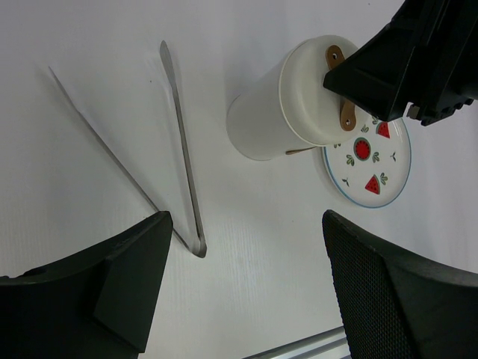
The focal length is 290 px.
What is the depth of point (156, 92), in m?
0.38
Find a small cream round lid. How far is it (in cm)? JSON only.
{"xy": [311, 108], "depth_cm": 26.8}
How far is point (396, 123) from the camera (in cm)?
54.5
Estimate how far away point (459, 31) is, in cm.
16.4
